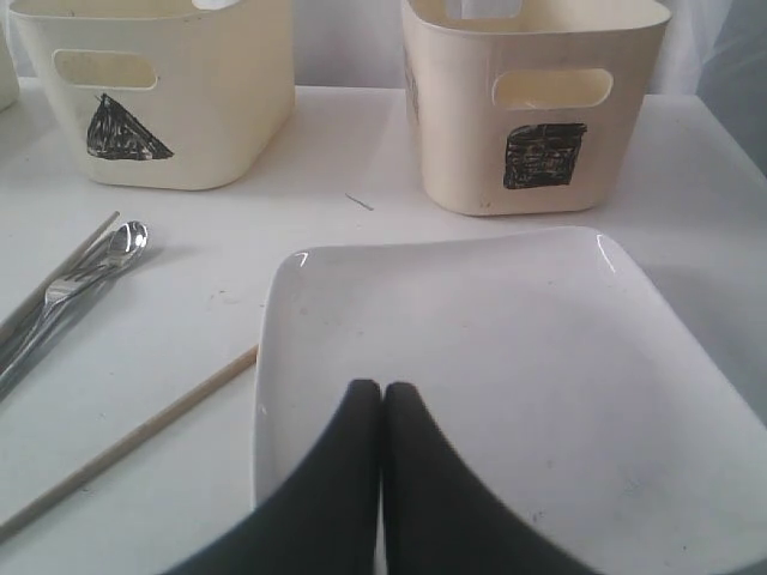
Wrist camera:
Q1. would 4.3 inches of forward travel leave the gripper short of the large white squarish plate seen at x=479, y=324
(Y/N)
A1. Y.

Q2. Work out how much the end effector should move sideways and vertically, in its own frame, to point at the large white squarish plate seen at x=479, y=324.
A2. It's 0.064 metres right and 0.093 metres down.

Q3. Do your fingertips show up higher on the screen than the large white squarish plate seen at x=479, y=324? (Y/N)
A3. N.

